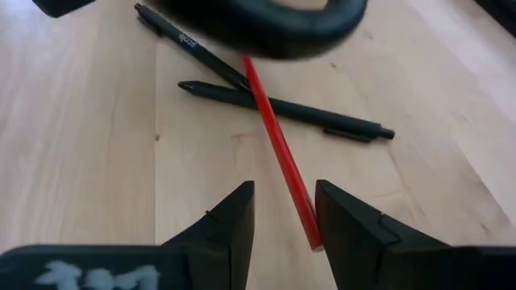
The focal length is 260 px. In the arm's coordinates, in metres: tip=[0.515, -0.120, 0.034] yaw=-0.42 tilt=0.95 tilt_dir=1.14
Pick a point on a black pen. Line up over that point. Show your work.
Black pen: at (360, 130)
Spot straight below the gripper: (278, 218)
Error right in the picture: about 0.053 m
Error up in the picture: about 0.055 m
Picture right, in the arm's axes = (cos(yaw), sin(yaw)) = (cos(-0.42), sin(-0.42)) = (0.913, -0.408)
Picture up, in the arm's axes = (-sin(yaw), cos(yaw)) = (0.408, 0.913)
Move = error right * picture right + error up * picture up = 0.053 * (0.913, -0.408) + 0.055 * (0.408, 0.913) = (0.071, 0.029) m
Goal = tip + move = (0.515, -0.120) + (0.071, 0.029) = (0.586, -0.091) m
Distance to move = sqrt(0.071^2 + 0.029^2) = 0.077 m
Already lined up (within 0.02 m)? 0.077 >= 0.02, so no
